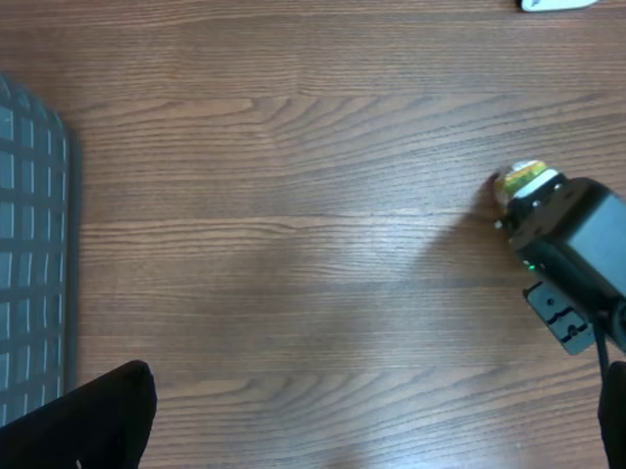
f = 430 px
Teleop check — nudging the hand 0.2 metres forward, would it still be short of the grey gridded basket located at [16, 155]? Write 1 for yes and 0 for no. 1
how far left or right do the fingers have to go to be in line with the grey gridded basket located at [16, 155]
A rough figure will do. 0.28 metres to the left.
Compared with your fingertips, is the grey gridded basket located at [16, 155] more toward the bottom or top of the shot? Top.
